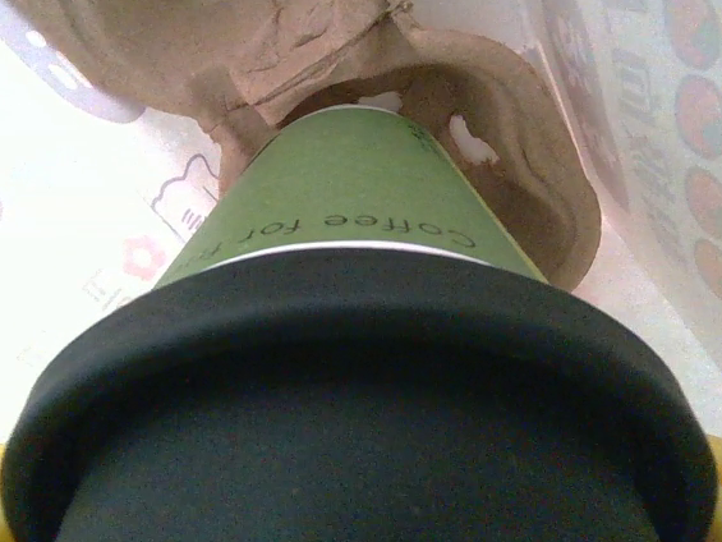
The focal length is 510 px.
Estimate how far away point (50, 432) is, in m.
0.06
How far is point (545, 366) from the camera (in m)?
0.06
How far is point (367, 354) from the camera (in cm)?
6.0
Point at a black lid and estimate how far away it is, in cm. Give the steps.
Location: (312, 400)
Edges: (28, 402), (684, 401)
Apparent size = sqrt((684 - 28)**2 + (402 - 401)**2) = 656 px
Real size ~ 7.6 cm
Distance = focal length * real size / apparent size = 510 * 7.6 / 656 = 5.9 cm
